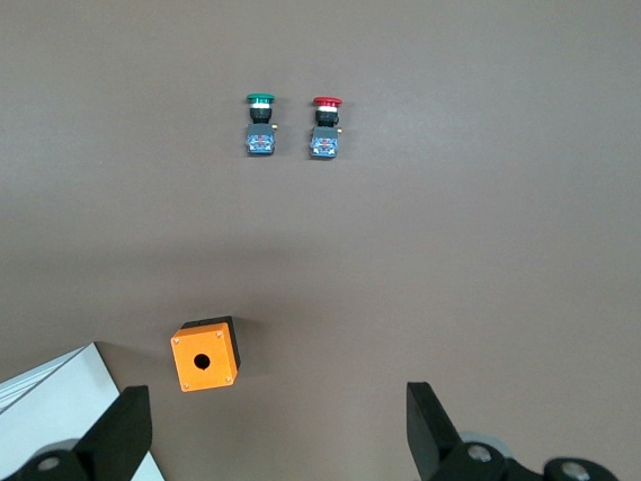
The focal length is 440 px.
From the viewpoint of this photo, the spot at pixel (x=72, y=221) is 617 mm away.
From the viewpoint of this photo, the spot at pixel (x=435, y=21) is 581 mm away.
From the viewpoint of this photo, the spot at pixel (x=373, y=27) is 582 mm away.
From the viewpoint of this photo, the spot at pixel (x=630, y=235) is 628 mm away.
From the viewpoint of this photo, the spot at pixel (x=524, y=292) is 640 mm away.
From the viewpoint of this photo, the spot at pixel (x=487, y=268) is 634 mm away.
Along the camera's viewing axis, the spot at pixel (x=328, y=163) is 610 mm out.
The 3D distance between the spot at pixel (x=328, y=163) and the spot at pixel (x=524, y=292) comes to 340 mm.
